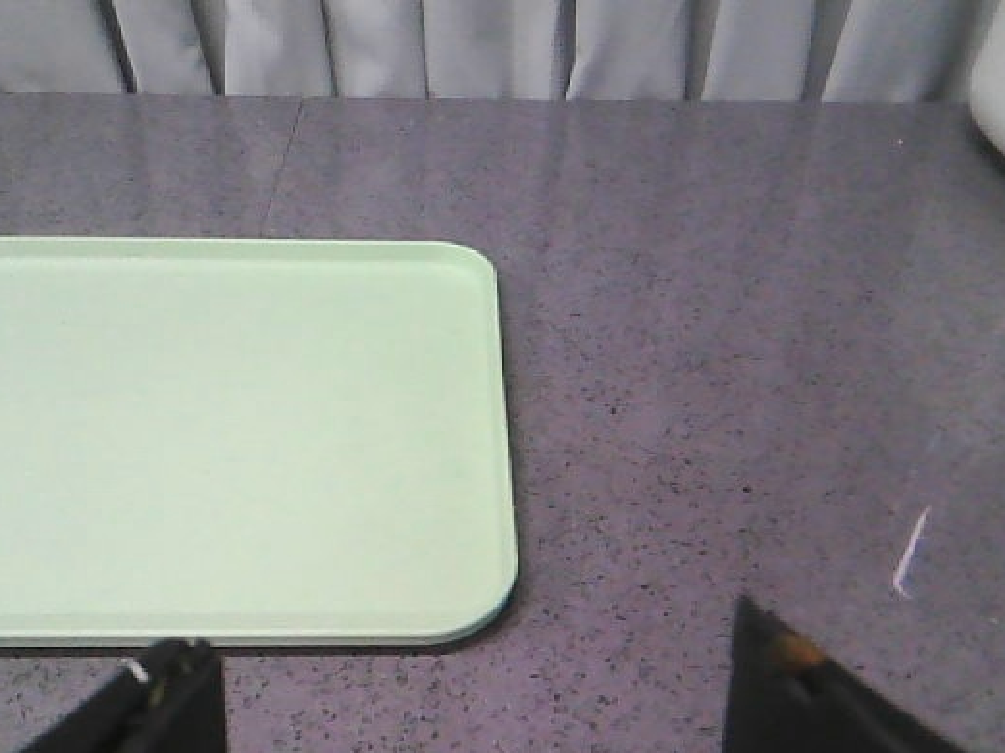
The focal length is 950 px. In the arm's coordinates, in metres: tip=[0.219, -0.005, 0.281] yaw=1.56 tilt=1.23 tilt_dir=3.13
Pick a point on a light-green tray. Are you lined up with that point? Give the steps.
Light-green tray: pixel (124, 441)
Spot straight below the gripper: below the picture
Error right in the picture ≈ -0.148 m
Error up in the picture ≈ 0.242 m
Picture right, in the arm's axes = (cos(yaw), sin(yaw)) = (cos(1.56), sin(1.56)) = (0.011, 1.000)
Picture up, in the arm's axes = (-sin(yaw), cos(yaw)) = (-1.000, 0.011)
Move = error right × picture right + error up × picture up = -0.148 × (0.011, 1.000) + 0.242 × (-1.000, 0.011) = (-0.244, -0.145) m
New position = tip + move = (0.219, -0.005) + (-0.244, -0.145) = (-0.025, -0.150) m
Length of the move = √((-0.244)² + (-0.145)²) = 0.284 m
Lined up (within 0.02 m)? 0.284 ≥ 0.02, so no
